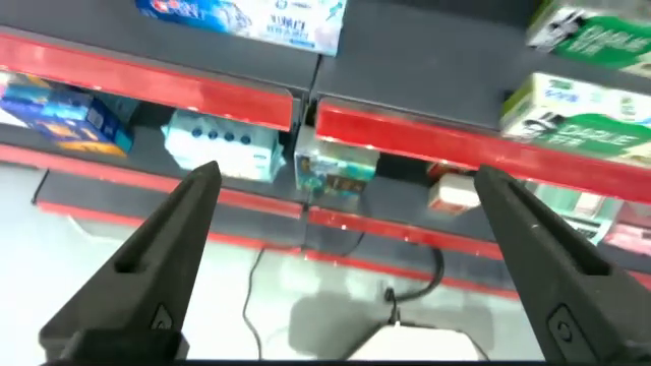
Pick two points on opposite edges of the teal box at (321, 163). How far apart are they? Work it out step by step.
Real size ≈ 13.8 cm
Endpoints: (294, 154), (369, 180)
Size in pixels = √((369 − 294)² + (180 − 154)²) = 79 px
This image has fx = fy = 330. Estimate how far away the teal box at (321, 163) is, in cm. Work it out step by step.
Distance = focal length × real size / size in pixels = 330 × 13.8 / 79 = 57.6 cm
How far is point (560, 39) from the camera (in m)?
0.33
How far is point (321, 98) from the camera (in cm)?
31.7
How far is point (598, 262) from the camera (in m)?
0.08
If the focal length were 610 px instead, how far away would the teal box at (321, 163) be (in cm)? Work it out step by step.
Distance = focal length × real size / size in pixels = 610 × 13.8 / 79 = 106.6 cm
